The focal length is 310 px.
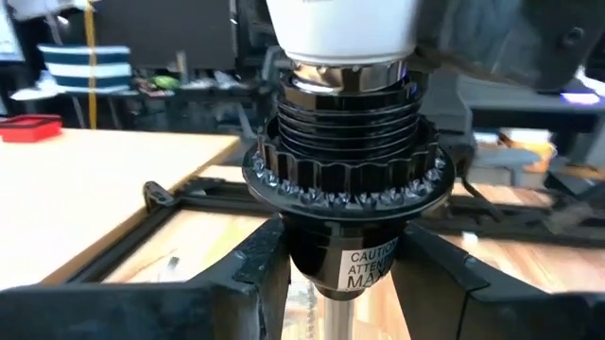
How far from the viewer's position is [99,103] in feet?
5.769

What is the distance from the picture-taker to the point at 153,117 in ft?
10.372

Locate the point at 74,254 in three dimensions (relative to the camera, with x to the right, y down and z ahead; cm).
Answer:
(-28.3, 10.0, 37.1)

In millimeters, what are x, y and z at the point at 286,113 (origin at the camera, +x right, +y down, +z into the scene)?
(-5, -15, 76)

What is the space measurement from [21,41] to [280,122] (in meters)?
3.999

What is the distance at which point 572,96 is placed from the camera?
665 millimetres

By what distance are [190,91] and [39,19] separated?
2644 mm

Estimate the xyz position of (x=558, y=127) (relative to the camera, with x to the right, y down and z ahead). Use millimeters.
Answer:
(529, -96, 633)

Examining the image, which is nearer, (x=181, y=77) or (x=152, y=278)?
(x=152, y=278)

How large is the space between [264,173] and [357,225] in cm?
2.8

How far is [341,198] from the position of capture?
0.238 feet

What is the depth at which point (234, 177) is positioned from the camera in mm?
570

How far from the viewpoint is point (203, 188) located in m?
0.487

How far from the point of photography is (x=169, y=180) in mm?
571

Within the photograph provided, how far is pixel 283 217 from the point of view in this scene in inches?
3.66

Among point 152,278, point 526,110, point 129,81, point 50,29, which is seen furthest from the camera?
point 50,29

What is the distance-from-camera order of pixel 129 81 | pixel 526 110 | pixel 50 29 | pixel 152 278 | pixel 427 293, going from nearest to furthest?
1. pixel 427 293
2. pixel 152 278
3. pixel 526 110
4. pixel 129 81
5. pixel 50 29

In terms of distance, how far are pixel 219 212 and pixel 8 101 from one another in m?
3.992

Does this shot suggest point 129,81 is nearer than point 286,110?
No

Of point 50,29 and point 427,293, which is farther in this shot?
point 50,29

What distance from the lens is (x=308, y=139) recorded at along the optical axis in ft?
0.242

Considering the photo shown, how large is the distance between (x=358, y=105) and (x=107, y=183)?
2.040ft

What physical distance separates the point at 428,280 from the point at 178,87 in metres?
1.885
